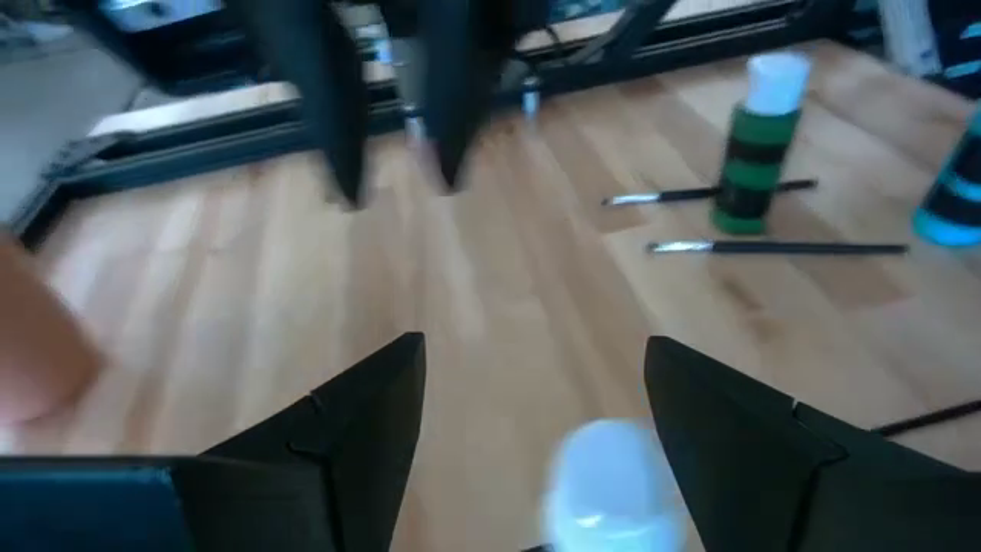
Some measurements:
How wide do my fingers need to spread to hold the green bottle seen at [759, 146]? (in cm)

about 3.1 cm

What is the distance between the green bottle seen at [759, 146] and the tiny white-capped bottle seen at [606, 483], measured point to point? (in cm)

about 22.2 cm

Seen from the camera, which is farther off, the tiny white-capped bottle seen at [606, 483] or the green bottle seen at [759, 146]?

the green bottle

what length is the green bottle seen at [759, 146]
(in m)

about 0.102 m

